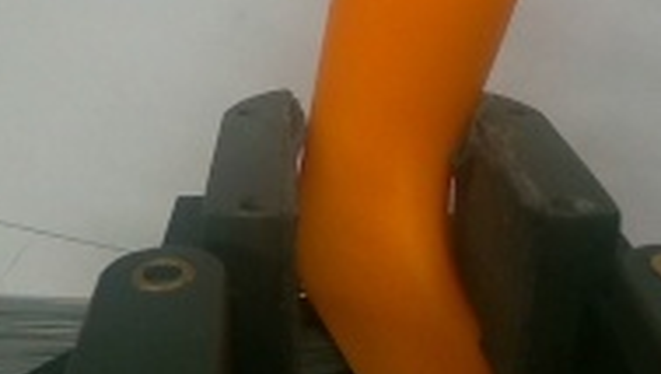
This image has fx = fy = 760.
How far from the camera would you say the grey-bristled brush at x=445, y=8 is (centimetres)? 8.2 centimetres
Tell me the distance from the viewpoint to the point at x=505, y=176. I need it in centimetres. 8.1 centimetres
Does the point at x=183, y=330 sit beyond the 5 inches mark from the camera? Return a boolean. False
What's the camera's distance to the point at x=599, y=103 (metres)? 0.153 metres
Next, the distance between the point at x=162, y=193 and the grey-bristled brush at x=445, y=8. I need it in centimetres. 9.1 centimetres
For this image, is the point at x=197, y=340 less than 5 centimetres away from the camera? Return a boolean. False
